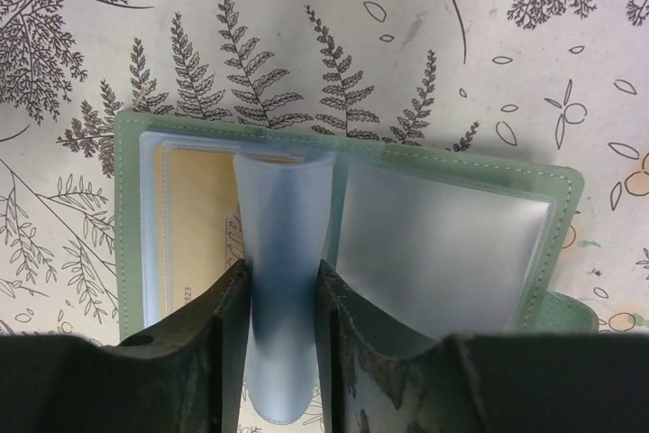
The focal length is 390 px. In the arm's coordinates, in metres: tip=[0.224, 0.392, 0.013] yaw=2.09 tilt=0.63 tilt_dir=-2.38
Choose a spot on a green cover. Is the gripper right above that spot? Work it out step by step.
Green cover: at (551, 311)
Going straight down, the gripper lands at: (281, 268)
Gap right in the image ≈ 0.100 m
Gap up in the image ≈ -0.015 m
Image right, in the arm's axes = (cos(yaw), sin(yaw)) = (cos(2.09), sin(2.09)) = (-0.496, 0.868)
Image up, in the arm's axes = (-sin(yaw), cos(yaw)) = (-0.868, -0.496)
Move = gap right × image right + gap up × image up = 0.100 × (-0.496, 0.868) + (-0.015) × (-0.868, -0.496) = (-0.037, 0.094) m
New position = tip + move = (0.224, 0.392) + (-0.037, 0.094) = (0.187, 0.486) m
Distance to move = √((-0.037)² + 0.094²) = 0.101 m
Lined up (within 0.02 m)? 0.101 ≥ 0.02, so no
